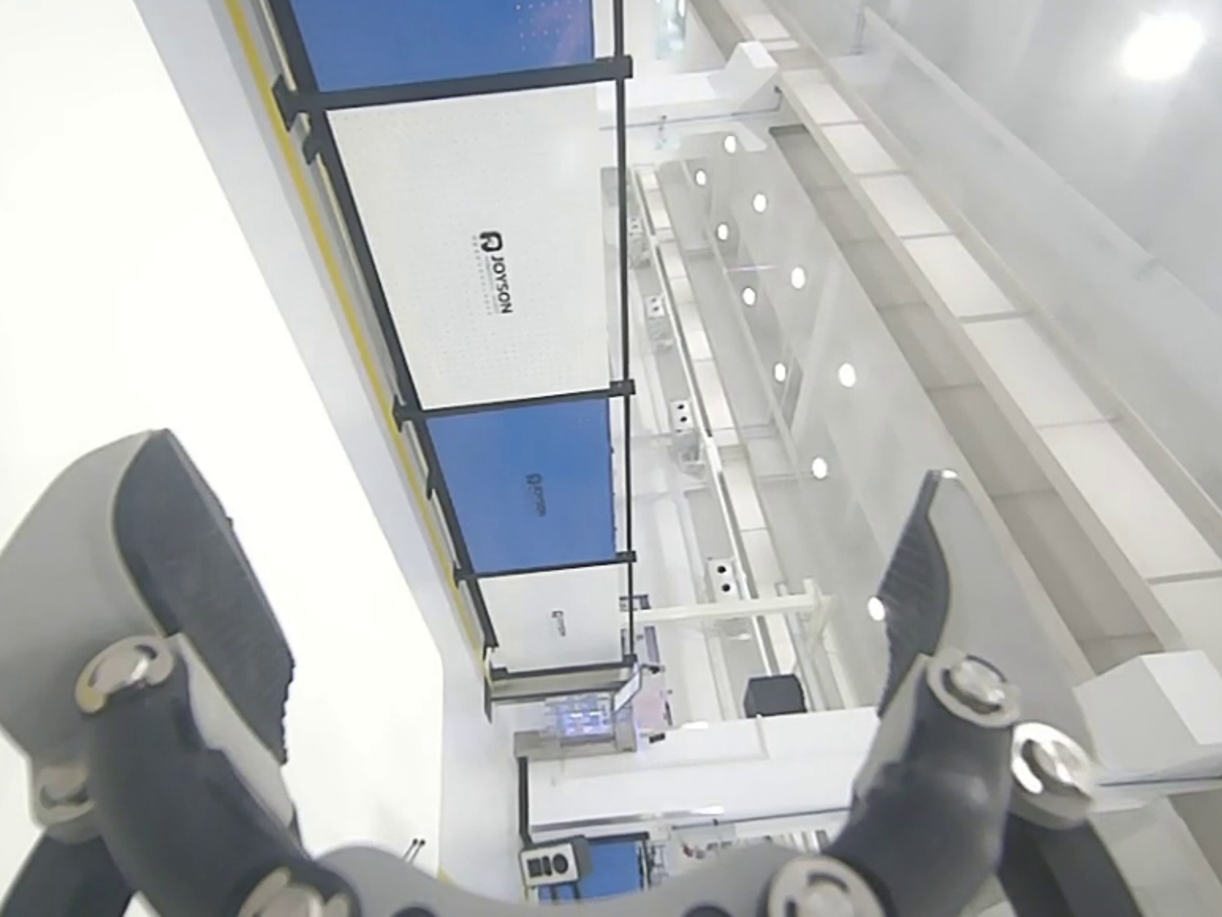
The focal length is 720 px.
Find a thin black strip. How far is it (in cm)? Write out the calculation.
Pixel: (618, 67)
Opposite edges: (280, 104), (631, 66)
Apparent size = sqrt((631 - 280)**2 + (104 - 66)**2) = 353 px
Physical size ~ 96.7 cm
Depth = focal length * physical size / apparent size = 720 * 96.7 / 353 = 197.2 cm
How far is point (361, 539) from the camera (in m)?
0.684
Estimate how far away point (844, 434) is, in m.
5.693
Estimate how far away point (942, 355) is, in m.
4.738
